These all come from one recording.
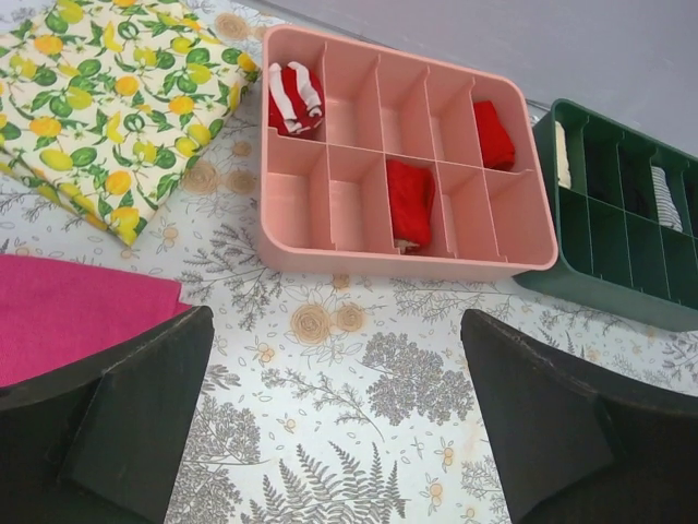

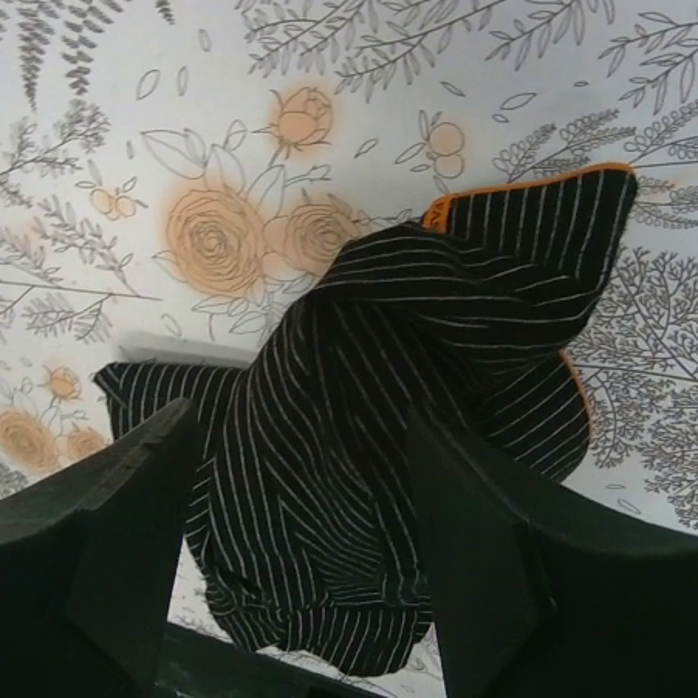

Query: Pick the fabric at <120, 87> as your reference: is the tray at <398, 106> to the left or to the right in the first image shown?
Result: Right
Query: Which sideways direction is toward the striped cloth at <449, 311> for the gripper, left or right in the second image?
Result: Right
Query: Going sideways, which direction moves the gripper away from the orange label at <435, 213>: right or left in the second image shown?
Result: Left
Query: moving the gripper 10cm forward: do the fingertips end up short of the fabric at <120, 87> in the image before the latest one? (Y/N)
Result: Y
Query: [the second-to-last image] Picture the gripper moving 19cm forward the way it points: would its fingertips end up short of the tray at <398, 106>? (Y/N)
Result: Y
